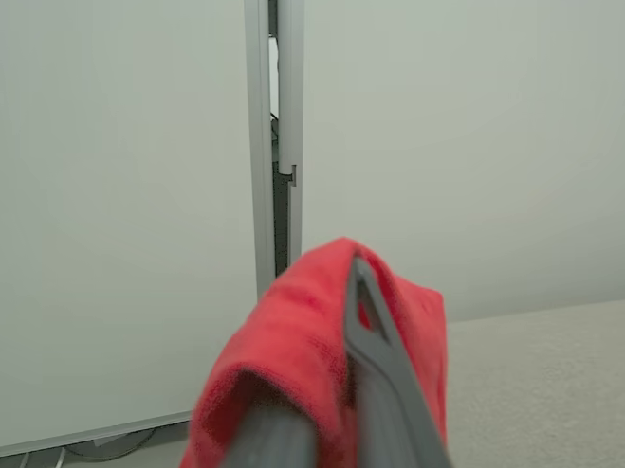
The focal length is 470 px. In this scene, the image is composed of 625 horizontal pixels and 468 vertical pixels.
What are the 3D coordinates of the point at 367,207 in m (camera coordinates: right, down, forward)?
(0.088, -0.044, 0.747)

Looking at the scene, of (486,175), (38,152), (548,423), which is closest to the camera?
(548,423)

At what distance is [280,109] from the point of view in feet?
2.177

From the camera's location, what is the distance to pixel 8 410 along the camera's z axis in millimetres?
707

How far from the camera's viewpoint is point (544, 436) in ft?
1.158

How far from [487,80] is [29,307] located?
755 millimetres

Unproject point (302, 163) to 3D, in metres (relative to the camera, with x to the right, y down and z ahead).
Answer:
(-0.016, -0.105, 0.696)

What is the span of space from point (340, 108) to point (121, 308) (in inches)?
17.21

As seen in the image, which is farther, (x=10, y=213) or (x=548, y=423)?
(x=10, y=213)

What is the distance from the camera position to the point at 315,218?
73.2cm

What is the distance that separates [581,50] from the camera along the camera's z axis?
0.736 meters

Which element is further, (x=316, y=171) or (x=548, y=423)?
(x=316, y=171)

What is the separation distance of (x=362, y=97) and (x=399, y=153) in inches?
4.18

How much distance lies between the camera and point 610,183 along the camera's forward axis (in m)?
0.852

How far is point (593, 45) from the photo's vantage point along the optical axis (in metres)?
0.737

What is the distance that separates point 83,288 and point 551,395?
611 millimetres

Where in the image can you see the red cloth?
(288,355)

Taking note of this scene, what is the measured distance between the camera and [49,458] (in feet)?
2.620
